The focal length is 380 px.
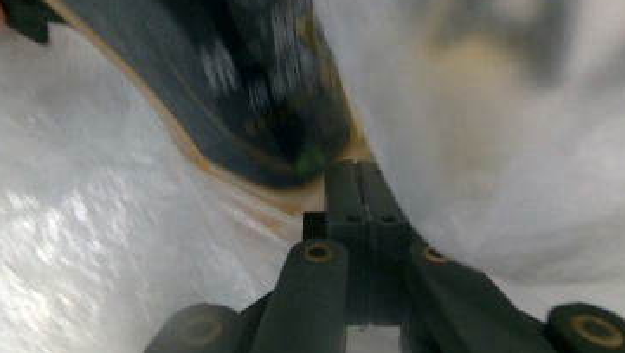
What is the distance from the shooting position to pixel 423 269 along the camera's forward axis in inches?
2.55

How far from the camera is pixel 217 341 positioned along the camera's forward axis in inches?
2.06

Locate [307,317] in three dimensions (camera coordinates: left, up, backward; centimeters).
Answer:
(0.1, -2.0, -5.5)

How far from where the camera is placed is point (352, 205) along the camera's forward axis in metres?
0.08

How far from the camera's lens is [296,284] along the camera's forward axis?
6.2 cm

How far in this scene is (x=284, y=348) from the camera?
0.05 metres

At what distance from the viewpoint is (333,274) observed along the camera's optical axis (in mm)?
64

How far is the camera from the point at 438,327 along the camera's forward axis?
5.6 centimetres

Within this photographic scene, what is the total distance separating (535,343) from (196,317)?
0.05 m

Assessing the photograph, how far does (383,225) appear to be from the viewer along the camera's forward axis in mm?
78

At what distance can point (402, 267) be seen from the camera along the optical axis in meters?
0.08

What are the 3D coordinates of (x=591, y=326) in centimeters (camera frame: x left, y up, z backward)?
(-4.0, -2.1, -5.3)

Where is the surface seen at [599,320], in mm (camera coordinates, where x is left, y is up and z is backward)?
(-42, -21, -54)
